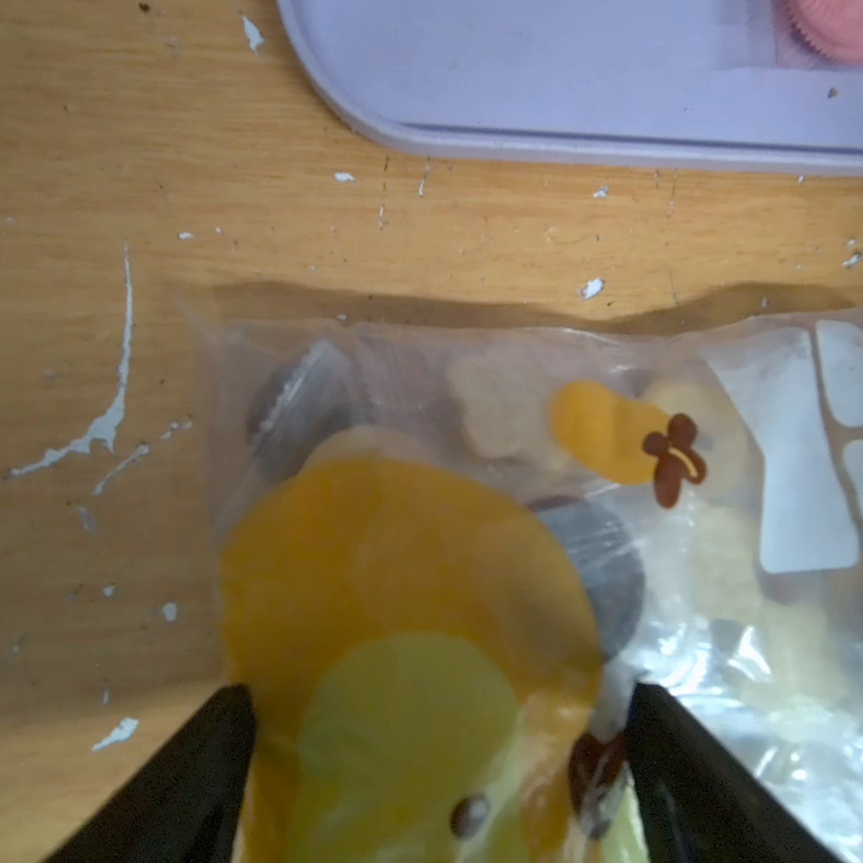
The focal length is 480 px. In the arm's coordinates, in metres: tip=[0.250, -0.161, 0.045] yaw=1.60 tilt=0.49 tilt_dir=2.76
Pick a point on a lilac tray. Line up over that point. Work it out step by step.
Lilac tray: pixel (602, 82)
Spot straight below the gripper: (430, 710)
Offset right in the picture ≈ 0.055 m
Offset up in the picture ≈ 0.140 m
Picture right, in the arm's axes = (cos(yaw), sin(yaw)) = (cos(1.60), sin(1.60)) = (-0.029, 1.000)
Picture up, in the arm's axes = (-sin(yaw), cos(yaw)) = (-1.000, -0.029)
Move = offset right · picture right + offset up · picture up = 0.055 · (-0.029, 1.000) + 0.140 · (-1.000, -0.029) = (-0.142, 0.051) m
Goal = tip + move = (0.250, -0.161) + (-0.142, 0.051) = (0.108, -0.110) m
Distance to move = √((-0.142)² + 0.051²) = 0.151 m
Lined up before the move (within 0.02 m)? 0.151 ≥ 0.02, so no
